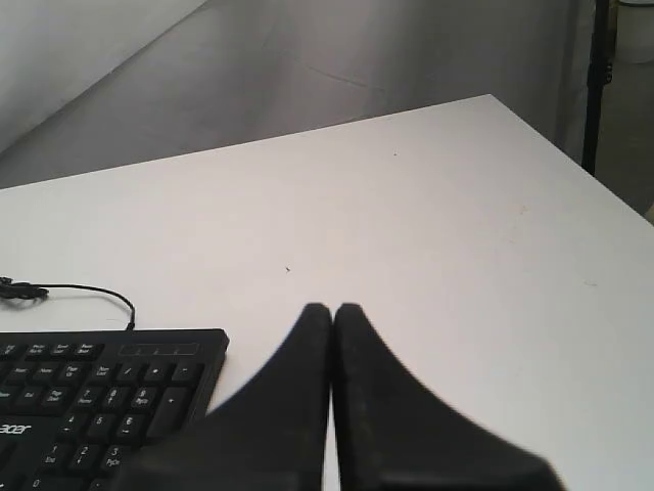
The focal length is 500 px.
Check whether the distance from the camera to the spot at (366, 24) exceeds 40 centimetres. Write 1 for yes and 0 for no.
1
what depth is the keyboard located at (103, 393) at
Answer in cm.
32.9 centimetres
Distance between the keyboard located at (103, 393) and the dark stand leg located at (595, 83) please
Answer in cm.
89.1 centimetres
